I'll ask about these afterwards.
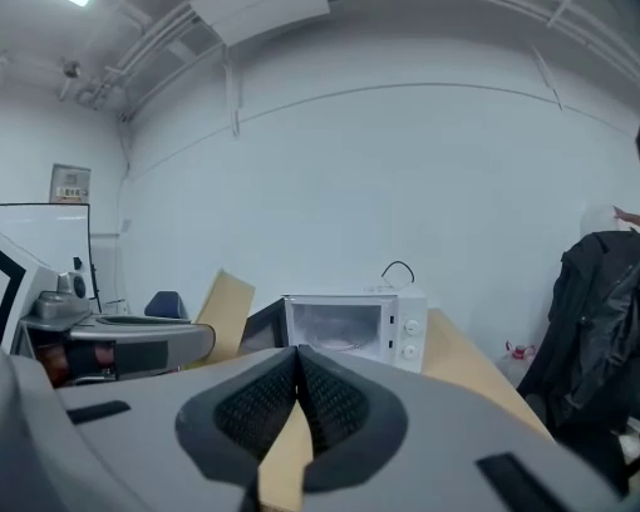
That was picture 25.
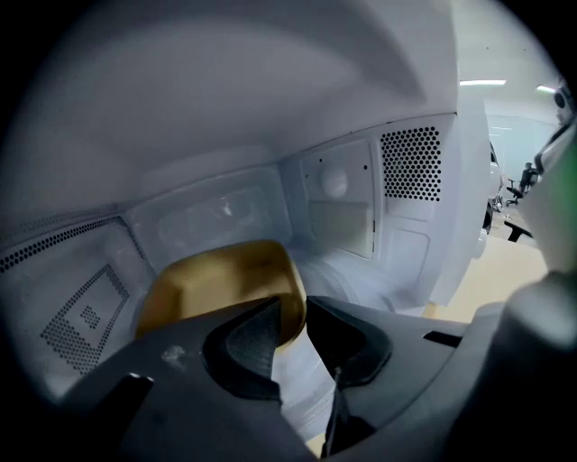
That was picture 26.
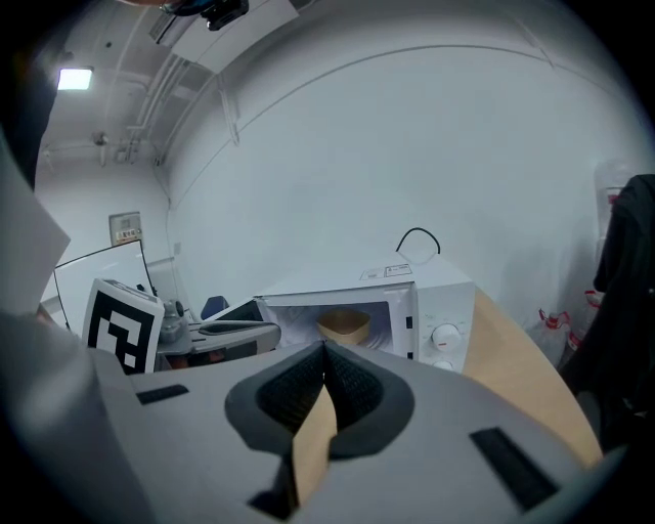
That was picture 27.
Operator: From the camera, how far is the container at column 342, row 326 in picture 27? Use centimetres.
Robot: 44 cm.
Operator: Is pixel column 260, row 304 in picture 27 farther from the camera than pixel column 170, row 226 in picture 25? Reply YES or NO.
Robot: NO.
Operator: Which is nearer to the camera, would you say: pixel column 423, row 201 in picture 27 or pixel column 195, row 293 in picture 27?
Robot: Pixel column 423, row 201 in picture 27.
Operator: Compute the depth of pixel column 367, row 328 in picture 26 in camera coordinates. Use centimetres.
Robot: 5 cm.
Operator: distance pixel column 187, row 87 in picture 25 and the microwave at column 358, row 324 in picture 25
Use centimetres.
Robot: 245 cm.
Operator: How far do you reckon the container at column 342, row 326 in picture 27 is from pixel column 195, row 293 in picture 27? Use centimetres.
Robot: 217 cm.
